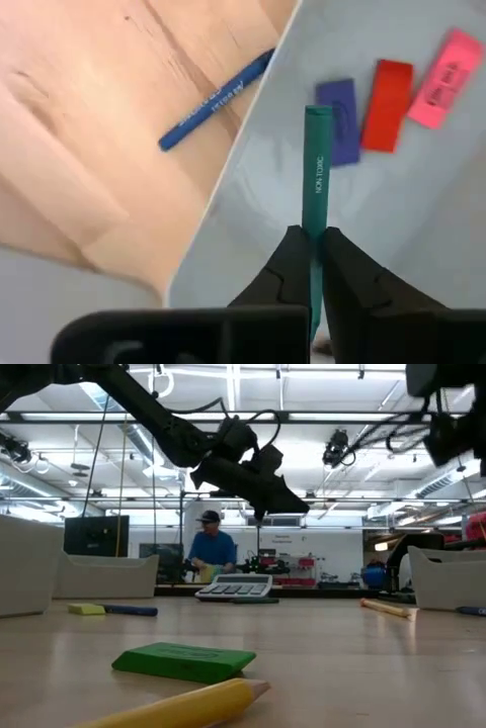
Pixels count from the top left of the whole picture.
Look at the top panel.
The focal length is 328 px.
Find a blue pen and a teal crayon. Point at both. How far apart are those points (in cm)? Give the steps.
Blue pen: at (216, 99), depth: about 17.9 cm
Teal crayon: at (316, 173), depth: about 9.3 cm
Offset across the image: about 6.5 cm
Depth offset = 17.9 - 9.3 = 8.6 cm
Distance = sqrt(offset across the image^2 + depth offset^2) = sqrt(6.5^2 + 8.6^2) = 10.8 cm
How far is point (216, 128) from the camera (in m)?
0.190
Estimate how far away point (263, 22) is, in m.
0.171
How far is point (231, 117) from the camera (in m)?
0.188
